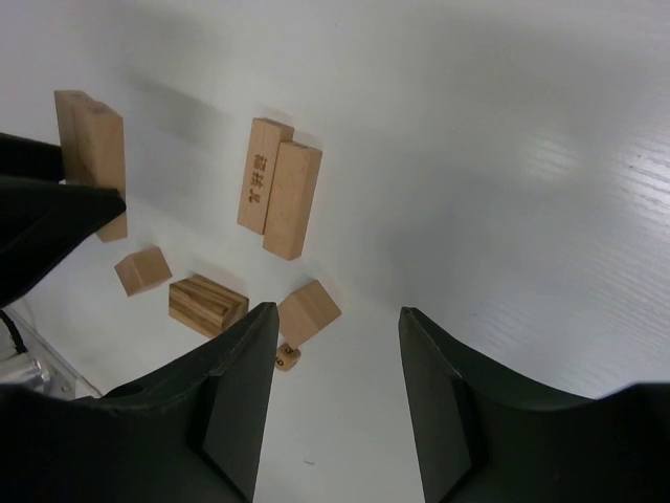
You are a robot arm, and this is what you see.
The distance between the lens and the striped block at pixel (207, 304) is 31 centimeters.
The distance between the lens and the spot at (229, 459) is 9 centimeters.
The distance between the lens and the spot at (260, 225) is 29 centimeters.
The distance between the lens and the spot at (410, 224) is 25 centimeters.
The distance between the lens and the spot at (260, 380) is 12 centimeters.
The distance between the lens and the spot at (419, 40) is 22 centimeters.
The segment joining the spot at (260, 380) and the striped block at pixel (207, 304) has a length of 21 centimeters.
Comparing how far the spot at (70, 70) and the spot at (339, 314) are from the camera, the farther is the spot at (70, 70).
